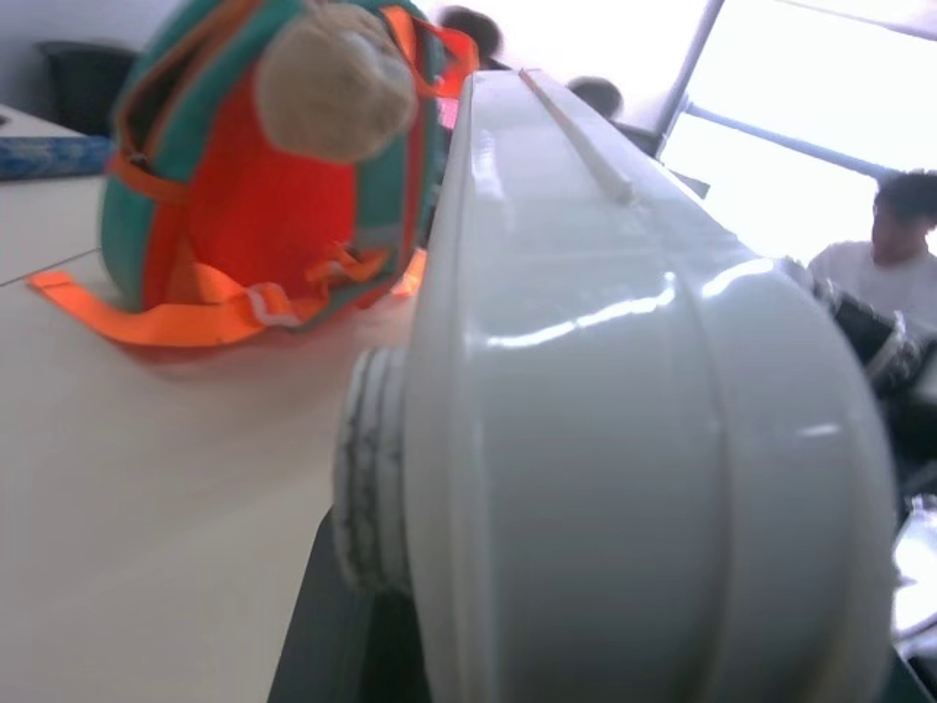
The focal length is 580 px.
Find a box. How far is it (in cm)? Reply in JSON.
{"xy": [615, 441], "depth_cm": 5.1}
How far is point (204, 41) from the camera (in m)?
0.310
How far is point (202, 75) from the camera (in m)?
0.308
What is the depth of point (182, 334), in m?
0.346
